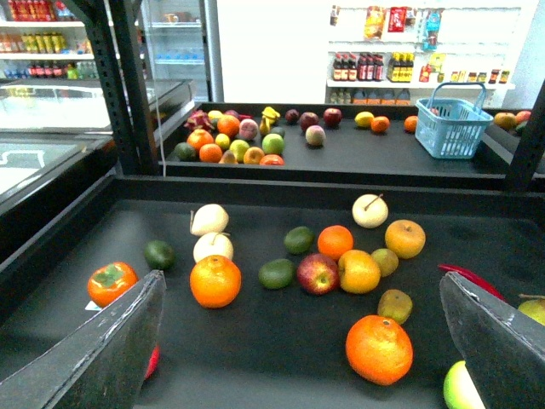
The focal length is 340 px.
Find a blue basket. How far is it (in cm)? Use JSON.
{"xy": [449, 134], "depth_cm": 119.9}
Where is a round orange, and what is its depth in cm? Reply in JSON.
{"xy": [227, 123], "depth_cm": 140.6}
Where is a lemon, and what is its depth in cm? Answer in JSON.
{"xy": [364, 118], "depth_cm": 153.2}
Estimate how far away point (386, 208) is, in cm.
83.8
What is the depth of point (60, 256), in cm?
74.6
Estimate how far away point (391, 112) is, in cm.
163.7
